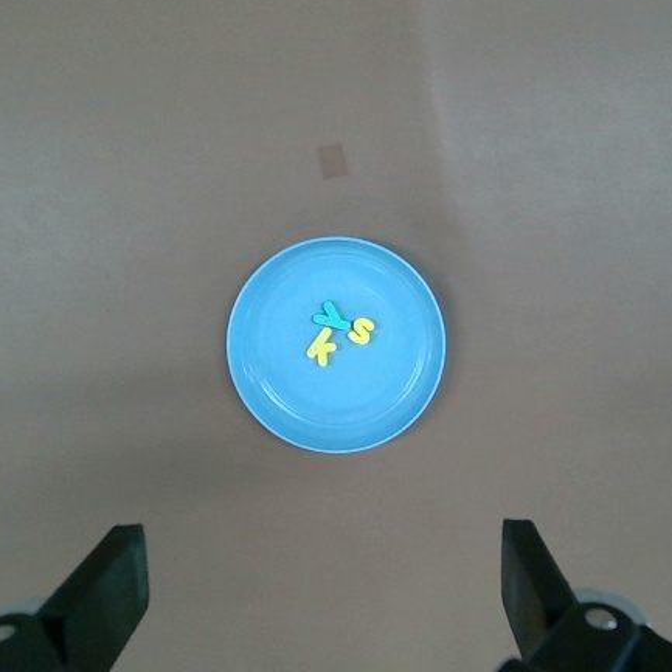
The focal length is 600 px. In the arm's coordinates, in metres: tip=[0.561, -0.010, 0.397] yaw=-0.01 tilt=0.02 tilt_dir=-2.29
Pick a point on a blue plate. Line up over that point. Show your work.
Blue plate: at (336, 343)
Spot straight below the gripper: (360, 329)
Offset right in the image ≈ -0.022 m
Offset up in the image ≈ -0.013 m
Image right, in the arm's axes = (cos(yaw), sin(yaw)) = (cos(-0.01), sin(-0.01)) = (1.000, -0.010)
Image up, in the arm's axes = (-sin(yaw), cos(yaw)) = (0.010, 1.000)
Move = offset right × image right + offset up × image up = -0.022 × (1.000, -0.010) + (-0.013) × (0.010, 1.000) = (-0.022, -0.013) m
Goal = tip + move = (0.561, -0.010) + (-0.022, -0.013) = (0.539, -0.023) m
Distance to move = √((-0.022)² + (-0.013)²) = 0.026 m
Lined up already (within 0.02 m)? 0.026 ≥ 0.02, so no
